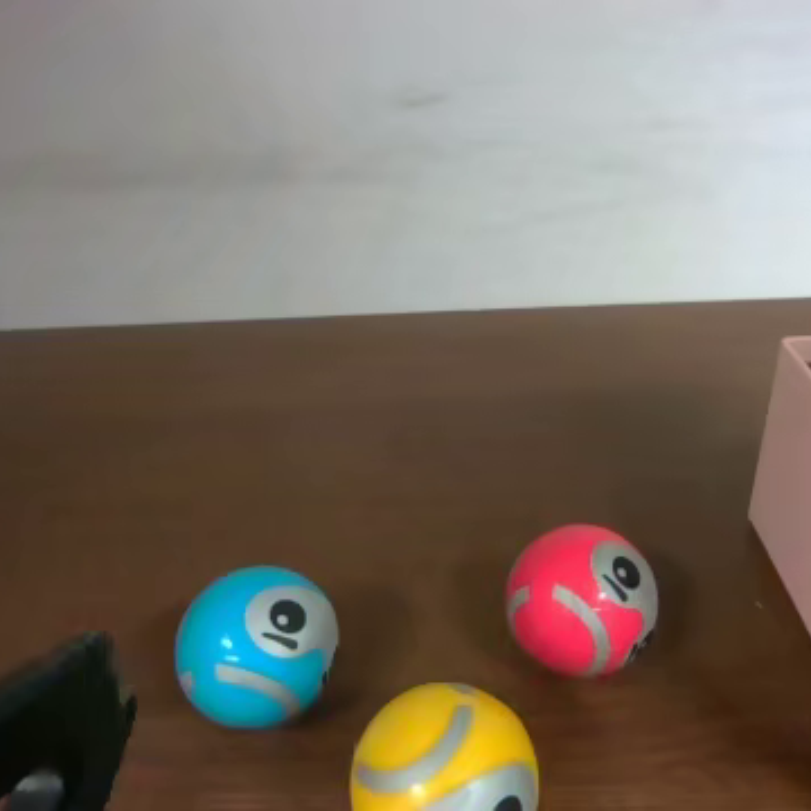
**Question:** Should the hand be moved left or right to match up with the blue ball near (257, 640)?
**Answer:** Left for the blue ball near (257, 640).

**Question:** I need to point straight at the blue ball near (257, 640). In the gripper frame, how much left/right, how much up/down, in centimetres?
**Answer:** In the end effector's frame, pointing the fingers straight at the blue ball near (257, 640) calls for a shift of 7.7 cm to the left and 11.1 cm down.

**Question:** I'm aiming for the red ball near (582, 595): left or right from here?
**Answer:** Right!

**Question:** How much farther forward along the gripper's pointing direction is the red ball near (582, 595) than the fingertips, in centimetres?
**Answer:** 14.0 cm more.

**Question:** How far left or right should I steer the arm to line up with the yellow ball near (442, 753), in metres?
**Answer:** For the yellow ball near (442, 753): 0.011 m to the left.

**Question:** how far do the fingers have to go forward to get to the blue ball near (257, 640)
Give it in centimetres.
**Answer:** It's 11.9 cm.

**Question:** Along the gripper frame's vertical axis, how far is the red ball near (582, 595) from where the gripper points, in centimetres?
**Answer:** For the arm to point straight at the red ball near (582, 595), its up/down shift in gripper coordinates is 10.8 cm down.

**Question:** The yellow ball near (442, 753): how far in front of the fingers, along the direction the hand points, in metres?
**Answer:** That'd be 0.073 m.

